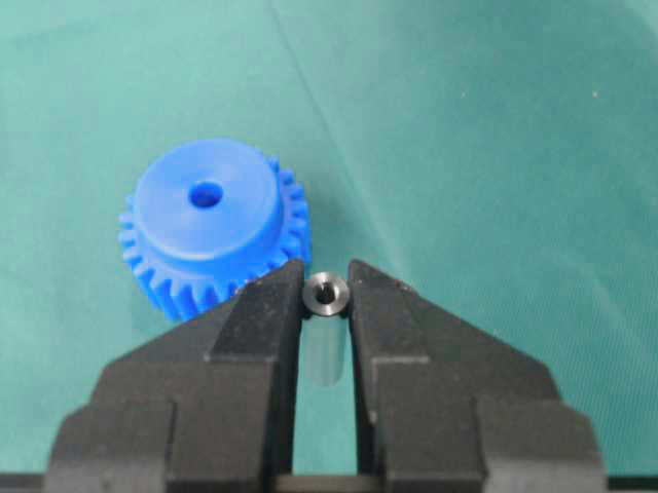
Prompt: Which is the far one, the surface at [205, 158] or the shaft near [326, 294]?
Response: surface at [205, 158]

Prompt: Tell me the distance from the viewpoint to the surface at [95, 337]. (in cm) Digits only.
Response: 28.7

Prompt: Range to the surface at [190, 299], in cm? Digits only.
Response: 27.0

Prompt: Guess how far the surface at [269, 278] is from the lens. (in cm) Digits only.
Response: 13.4

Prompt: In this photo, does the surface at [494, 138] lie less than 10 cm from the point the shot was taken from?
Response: No.

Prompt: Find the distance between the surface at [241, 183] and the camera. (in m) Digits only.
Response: 0.271

